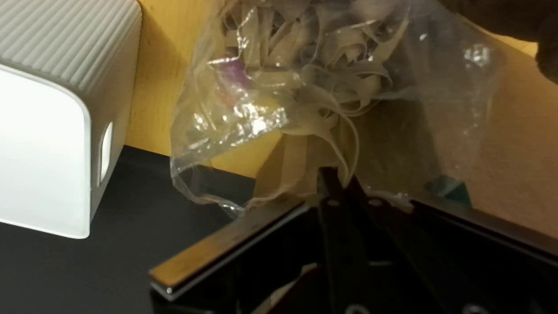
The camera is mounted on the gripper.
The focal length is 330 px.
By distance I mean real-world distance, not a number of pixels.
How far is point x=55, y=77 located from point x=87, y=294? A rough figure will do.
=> Close to 37 centimeters.
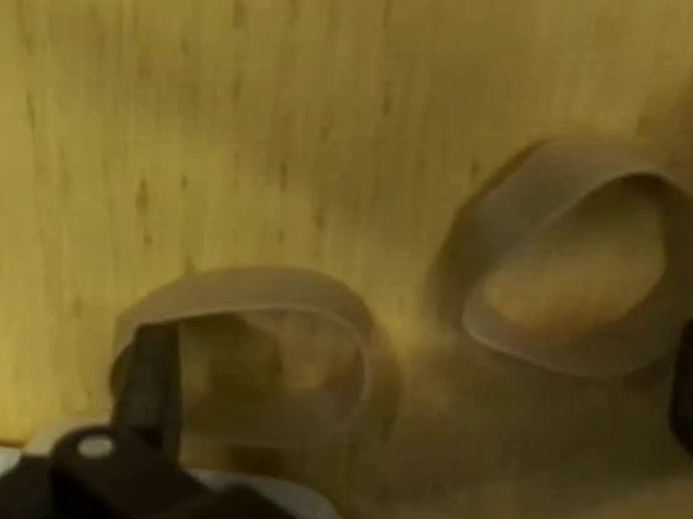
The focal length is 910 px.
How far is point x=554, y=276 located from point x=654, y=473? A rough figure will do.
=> Close to 5 centimeters.
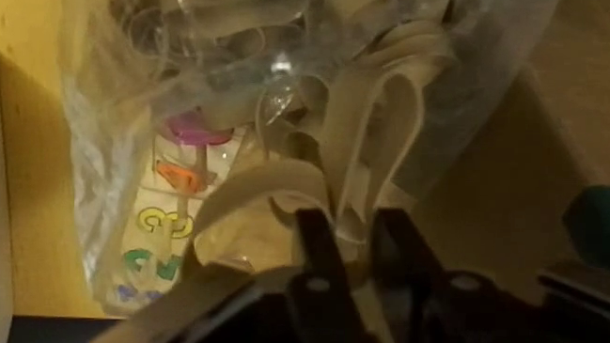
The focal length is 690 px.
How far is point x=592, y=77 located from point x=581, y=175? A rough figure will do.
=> Close to 5 centimeters.
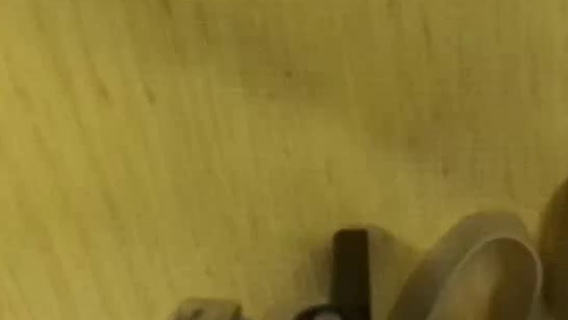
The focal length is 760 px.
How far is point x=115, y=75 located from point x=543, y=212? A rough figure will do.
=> Close to 9 centimeters.
